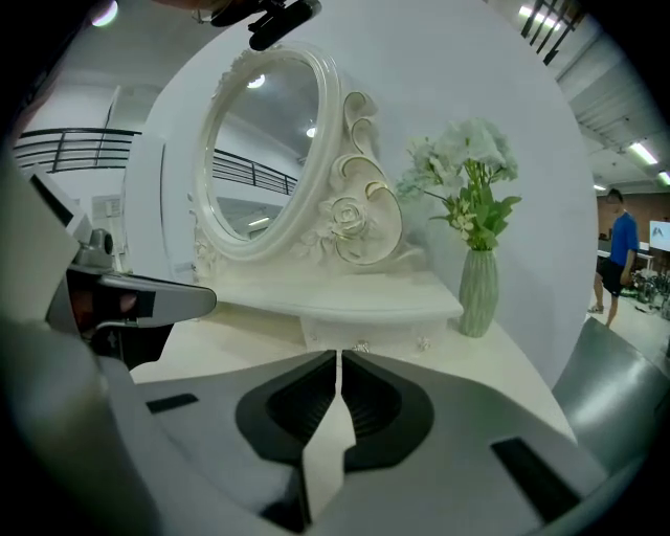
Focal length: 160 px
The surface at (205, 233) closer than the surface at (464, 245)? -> no
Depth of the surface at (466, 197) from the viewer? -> 0.116 metres
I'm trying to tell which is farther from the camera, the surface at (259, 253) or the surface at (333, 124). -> the surface at (259, 253)
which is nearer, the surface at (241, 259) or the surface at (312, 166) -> the surface at (312, 166)
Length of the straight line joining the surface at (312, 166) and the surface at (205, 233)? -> 0.391 metres
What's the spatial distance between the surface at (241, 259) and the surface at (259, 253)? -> 0.068 metres
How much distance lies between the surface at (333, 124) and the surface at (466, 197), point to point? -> 0.240 metres
